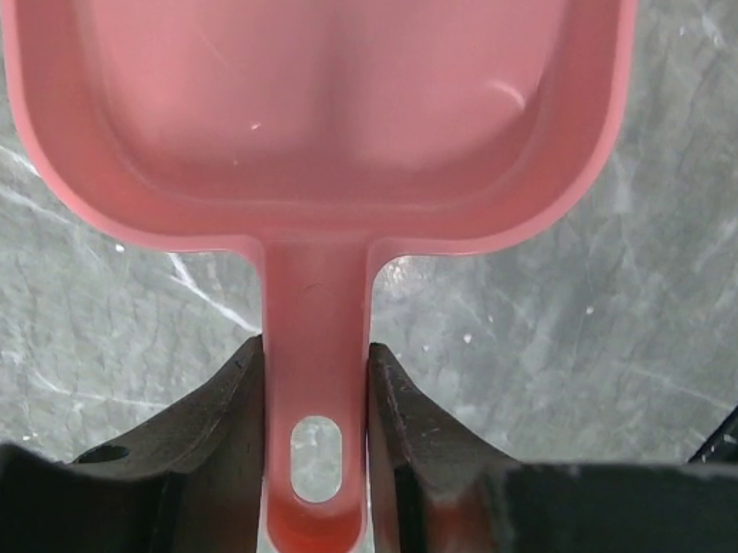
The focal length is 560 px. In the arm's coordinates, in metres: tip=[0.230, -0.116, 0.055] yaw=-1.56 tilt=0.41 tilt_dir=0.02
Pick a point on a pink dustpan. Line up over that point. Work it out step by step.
Pink dustpan: pixel (323, 110)
Going straight down, the gripper lands at: (323, 355)
Offset right in the picture ≈ -0.001 m
Offset up in the picture ≈ 0.058 m
Picture right, in the arm's axes = (cos(yaw), sin(yaw)) = (cos(-1.56), sin(-1.56)) = (0.011, -1.000)
Picture up, in the arm's axes = (-sin(yaw), cos(yaw)) = (1.000, 0.011)
Move = offset right × picture right + offset up × picture up = -0.001 × (0.011, -1.000) + 0.058 × (1.000, 0.011) = (0.058, 0.002) m
New position = tip + move = (0.230, -0.116) + (0.058, 0.002) = (0.288, -0.114) m
Length of the move = √(0.058² + 0.002²) = 0.058 m
Already lined up (within 0.02 m)? 0.058 ≥ 0.02, so no
